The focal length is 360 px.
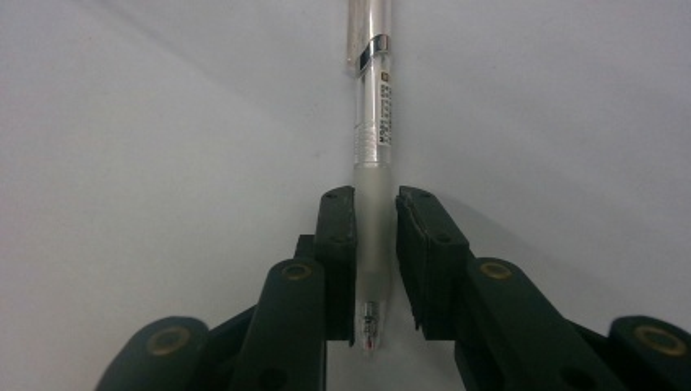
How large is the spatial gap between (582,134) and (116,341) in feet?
0.533

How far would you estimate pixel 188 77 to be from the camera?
0.410 ft

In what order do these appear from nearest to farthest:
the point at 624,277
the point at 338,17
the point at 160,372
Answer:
the point at 160,372 < the point at 624,277 < the point at 338,17

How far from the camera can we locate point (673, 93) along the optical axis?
0.355 ft

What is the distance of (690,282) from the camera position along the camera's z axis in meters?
0.101

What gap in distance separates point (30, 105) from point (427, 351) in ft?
0.538

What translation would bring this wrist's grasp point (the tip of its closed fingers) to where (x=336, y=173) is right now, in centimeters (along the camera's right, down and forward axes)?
(-1.2, -1.3, 0.3)

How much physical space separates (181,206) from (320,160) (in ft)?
0.161

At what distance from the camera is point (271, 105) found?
0.121 meters

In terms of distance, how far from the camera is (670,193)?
0.105 meters

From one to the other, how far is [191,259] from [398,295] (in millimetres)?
68

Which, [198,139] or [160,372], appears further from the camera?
[198,139]

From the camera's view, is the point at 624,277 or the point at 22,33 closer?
the point at 624,277

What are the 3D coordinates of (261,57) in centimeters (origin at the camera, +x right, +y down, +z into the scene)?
(-2.9, -4.8, 12.3)

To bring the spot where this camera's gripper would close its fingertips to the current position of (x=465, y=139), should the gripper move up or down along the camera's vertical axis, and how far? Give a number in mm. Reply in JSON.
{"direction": "up", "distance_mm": 24}

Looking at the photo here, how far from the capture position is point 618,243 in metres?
0.104

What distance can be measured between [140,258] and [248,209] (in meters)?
0.040

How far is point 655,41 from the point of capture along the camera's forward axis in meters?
0.111

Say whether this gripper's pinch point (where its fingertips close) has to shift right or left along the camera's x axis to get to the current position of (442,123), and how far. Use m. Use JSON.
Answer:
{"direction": "right", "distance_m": 0.023}

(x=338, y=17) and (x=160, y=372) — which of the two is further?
(x=338, y=17)

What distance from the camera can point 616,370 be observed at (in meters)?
0.053

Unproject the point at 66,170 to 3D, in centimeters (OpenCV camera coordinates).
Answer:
(-9.9, -0.9, 12.5)

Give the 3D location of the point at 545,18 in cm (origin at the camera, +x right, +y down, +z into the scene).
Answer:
(6.6, -5.8, 11.6)

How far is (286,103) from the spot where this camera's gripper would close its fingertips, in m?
0.048

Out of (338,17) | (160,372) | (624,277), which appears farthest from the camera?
(338,17)

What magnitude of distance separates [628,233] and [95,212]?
6.74 inches

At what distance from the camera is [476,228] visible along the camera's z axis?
109 mm
